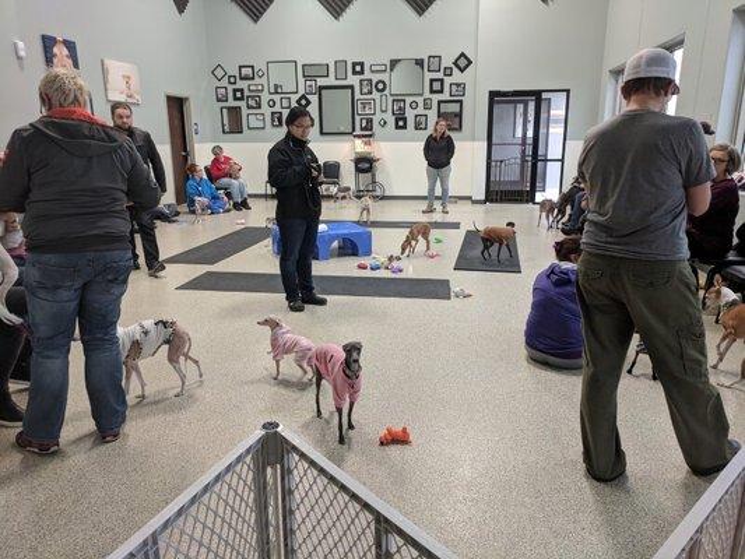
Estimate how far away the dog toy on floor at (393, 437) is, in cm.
247.7
